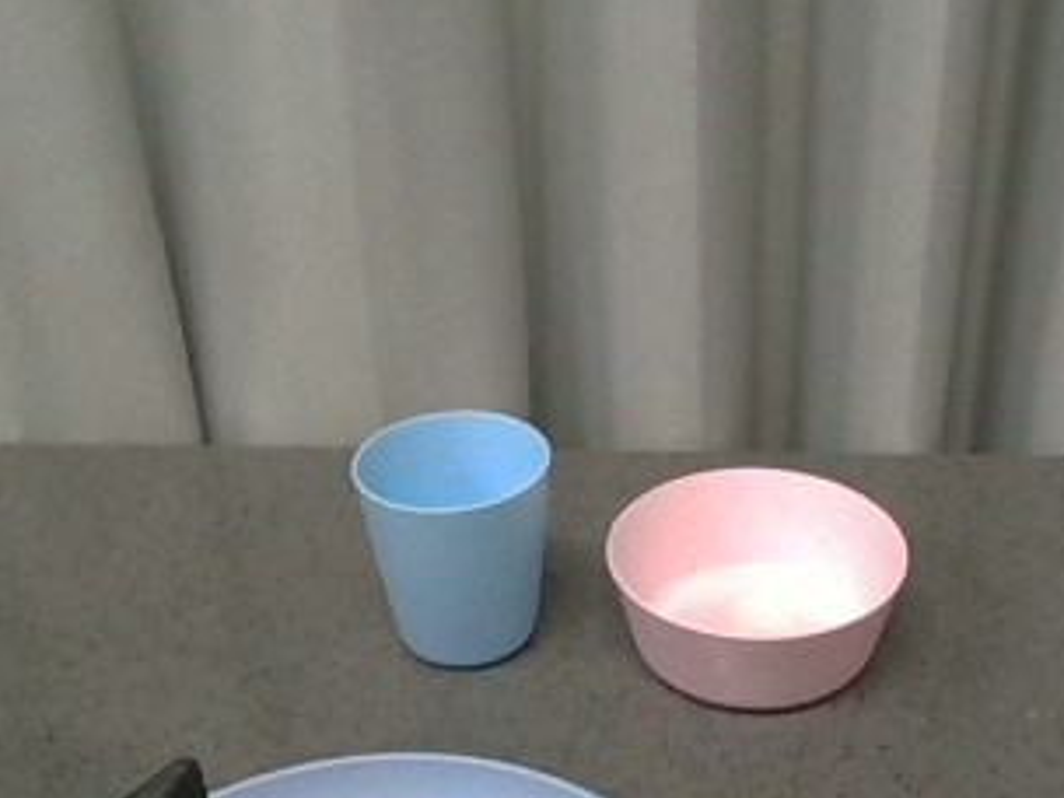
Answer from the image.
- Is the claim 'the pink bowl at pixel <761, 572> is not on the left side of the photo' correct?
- Yes.
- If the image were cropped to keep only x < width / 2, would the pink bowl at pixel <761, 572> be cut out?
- Yes.
